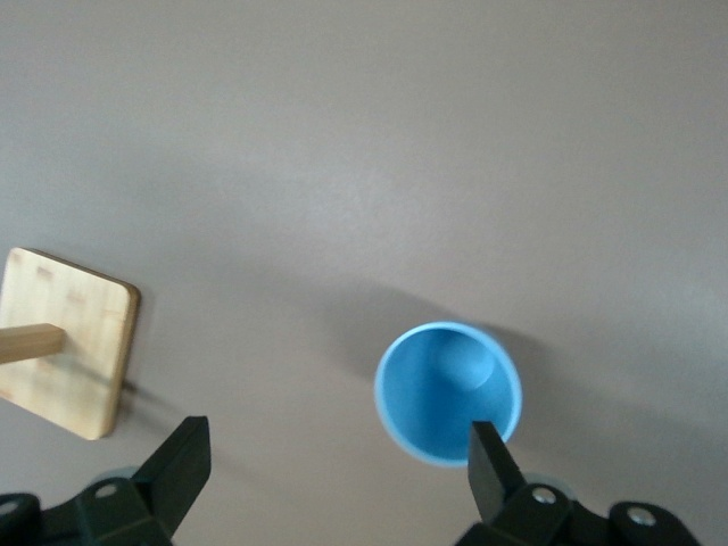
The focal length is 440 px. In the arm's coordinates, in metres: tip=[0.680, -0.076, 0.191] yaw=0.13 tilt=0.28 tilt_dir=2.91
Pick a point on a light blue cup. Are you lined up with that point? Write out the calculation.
Light blue cup: at (446, 375)
Where the gripper would land: (399, 379)
Error right in the image ≈ 0.020 m
Error up in the image ≈ -0.014 m
Image right, in the arm's axes = (cos(yaw), sin(yaw)) = (cos(0.13), sin(0.13)) = (0.992, 0.130)
Image up, in the arm's axes = (-sin(yaw), cos(yaw)) = (-0.130, 0.992)
Move = error right × image right + error up × image up = 0.020 × (0.992, 0.130) + (-0.014) × (-0.130, 0.992) = (0.022, -0.011) m
Target = tip + move = (0.680, -0.076) + (0.022, -0.011) = (0.702, -0.087) m
Distance to move = √(0.022² + (-0.011)²) = 0.025 m
Lined up (within 0.02 m)? 0.025 ≥ 0.02, so no
